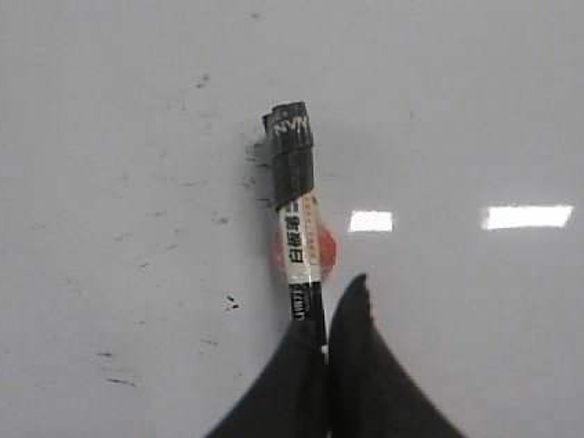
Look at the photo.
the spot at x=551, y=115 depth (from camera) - 13 in
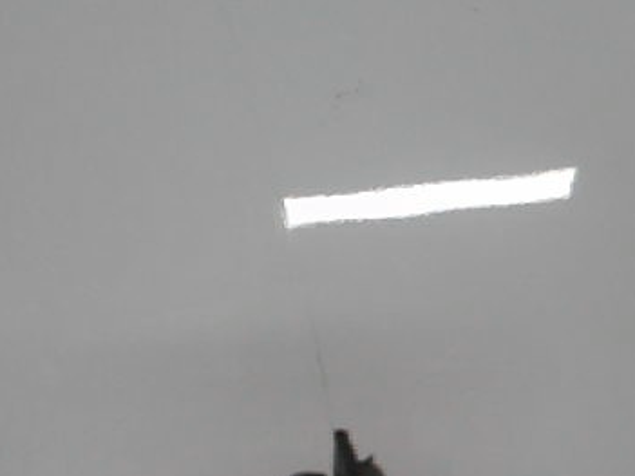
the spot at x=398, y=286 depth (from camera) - 12 in
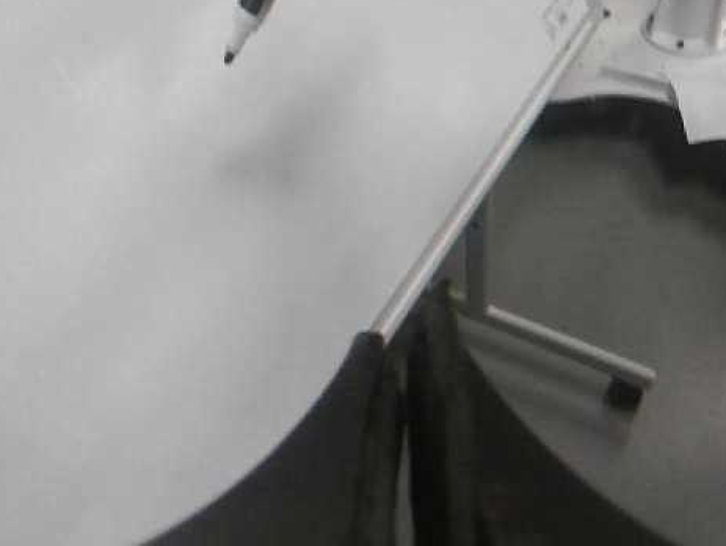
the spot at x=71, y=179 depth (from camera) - 15 in
